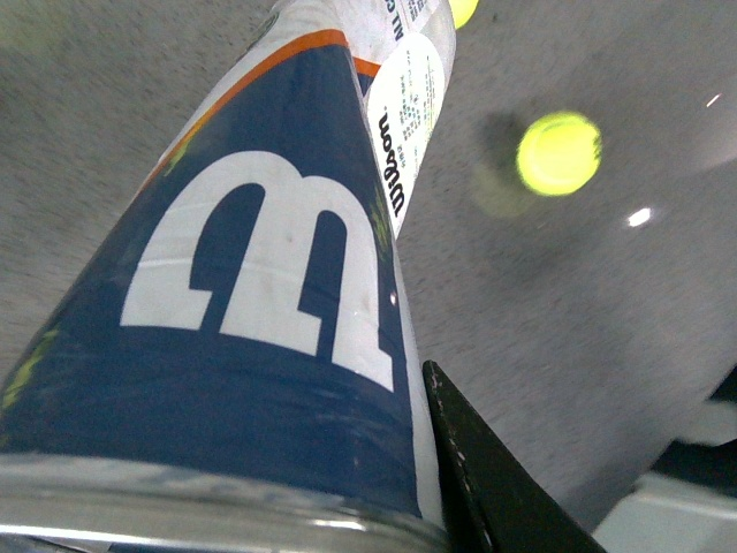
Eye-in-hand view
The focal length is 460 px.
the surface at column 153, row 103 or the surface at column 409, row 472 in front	the surface at column 409, row 472
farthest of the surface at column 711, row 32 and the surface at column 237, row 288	the surface at column 711, row 32
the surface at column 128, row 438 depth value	54 mm
